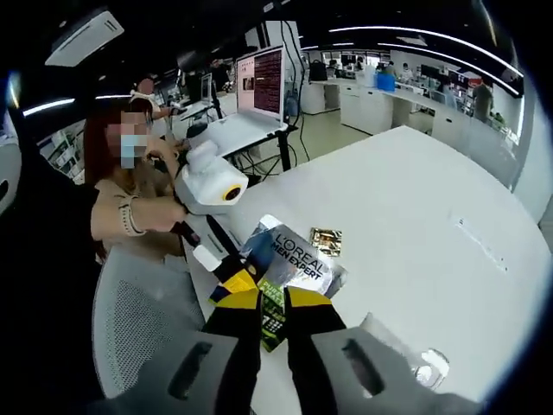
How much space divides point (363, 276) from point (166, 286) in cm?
36.1

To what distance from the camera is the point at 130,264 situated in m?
0.227

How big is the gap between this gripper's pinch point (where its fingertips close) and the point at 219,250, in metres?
0.096

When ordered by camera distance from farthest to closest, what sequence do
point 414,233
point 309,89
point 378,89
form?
point 309,89
point 378,89
point 414,233

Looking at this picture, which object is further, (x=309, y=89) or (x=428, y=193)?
(x=309, y=89)

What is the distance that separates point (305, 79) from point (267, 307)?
3666 millimetres

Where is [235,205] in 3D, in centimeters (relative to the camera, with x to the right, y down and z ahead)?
(-10.3, -0.5, 46.4)

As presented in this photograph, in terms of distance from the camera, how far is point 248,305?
8.6cm

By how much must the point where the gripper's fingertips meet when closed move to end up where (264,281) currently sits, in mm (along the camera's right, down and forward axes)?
(-23, 29, 67)

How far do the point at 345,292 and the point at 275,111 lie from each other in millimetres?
465

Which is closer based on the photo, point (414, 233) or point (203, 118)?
point (414, 233)

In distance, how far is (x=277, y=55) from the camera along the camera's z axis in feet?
1.154

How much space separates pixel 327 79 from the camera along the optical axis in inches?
106.61

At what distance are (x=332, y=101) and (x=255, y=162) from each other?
240.3cm

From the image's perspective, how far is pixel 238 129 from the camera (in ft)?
1.712

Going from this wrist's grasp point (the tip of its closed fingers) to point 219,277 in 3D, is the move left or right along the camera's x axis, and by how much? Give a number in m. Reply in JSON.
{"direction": "left", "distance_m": 0.072}

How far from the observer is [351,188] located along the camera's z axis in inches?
17.36

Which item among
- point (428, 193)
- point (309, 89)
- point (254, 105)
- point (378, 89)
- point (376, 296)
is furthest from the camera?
point (309, 89)

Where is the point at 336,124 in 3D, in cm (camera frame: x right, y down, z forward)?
(103.4, -140.6, 272.2)

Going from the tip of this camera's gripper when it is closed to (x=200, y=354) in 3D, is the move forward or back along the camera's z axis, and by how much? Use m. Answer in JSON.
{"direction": "back", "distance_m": 0.083}

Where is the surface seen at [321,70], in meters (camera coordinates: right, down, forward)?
(0.858, -2.517, 2.573)

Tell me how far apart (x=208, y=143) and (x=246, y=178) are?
0.064 metres

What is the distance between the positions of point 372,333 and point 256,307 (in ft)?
0.773

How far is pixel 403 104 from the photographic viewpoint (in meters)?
2.037

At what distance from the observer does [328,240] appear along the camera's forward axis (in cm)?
34.0

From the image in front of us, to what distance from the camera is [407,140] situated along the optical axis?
61.9cm
